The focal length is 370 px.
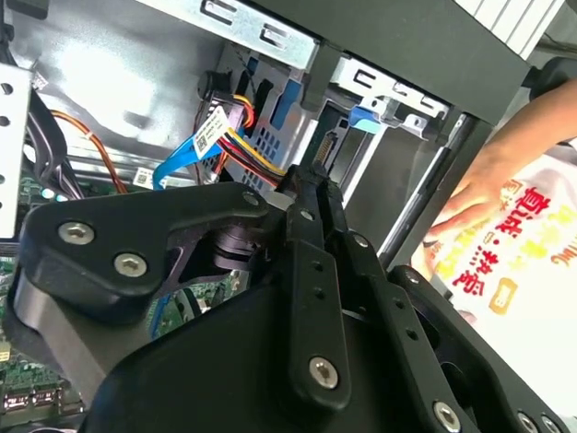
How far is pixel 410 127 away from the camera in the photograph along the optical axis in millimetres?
212

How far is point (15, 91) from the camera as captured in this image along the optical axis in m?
0.106

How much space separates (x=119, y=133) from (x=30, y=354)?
9.52 inches

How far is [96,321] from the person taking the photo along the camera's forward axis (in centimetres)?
6.6

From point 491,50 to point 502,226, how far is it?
61.5 cm

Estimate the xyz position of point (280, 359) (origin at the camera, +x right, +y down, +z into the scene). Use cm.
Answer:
(-0.1, 2.6, 6.5)

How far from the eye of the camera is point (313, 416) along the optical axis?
58mm

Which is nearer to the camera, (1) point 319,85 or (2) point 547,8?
(1) point 319,85

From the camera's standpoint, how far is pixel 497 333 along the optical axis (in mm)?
688

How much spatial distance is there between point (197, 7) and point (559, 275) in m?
0.729

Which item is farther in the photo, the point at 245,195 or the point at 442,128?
the point at 442,128

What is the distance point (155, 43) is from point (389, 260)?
22.3cm

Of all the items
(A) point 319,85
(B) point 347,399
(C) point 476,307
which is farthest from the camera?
(C) point 476,307

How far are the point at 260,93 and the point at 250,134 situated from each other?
2.6 cm

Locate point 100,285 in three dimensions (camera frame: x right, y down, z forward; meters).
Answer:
(-0.033, 0.012, 0.063)

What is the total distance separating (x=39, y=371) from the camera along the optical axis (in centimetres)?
34.9

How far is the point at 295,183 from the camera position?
14.4cm

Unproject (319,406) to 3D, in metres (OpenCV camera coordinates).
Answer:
(0.005, 0.030, 0.057)

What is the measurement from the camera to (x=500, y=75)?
0.189 m

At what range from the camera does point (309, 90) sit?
145 millimetres

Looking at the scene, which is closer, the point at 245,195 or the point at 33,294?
the point at 33,294

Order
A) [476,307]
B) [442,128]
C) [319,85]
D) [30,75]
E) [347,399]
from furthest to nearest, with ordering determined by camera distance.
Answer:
[476,307], [442,128], [319,85], [30,75], [347,399]
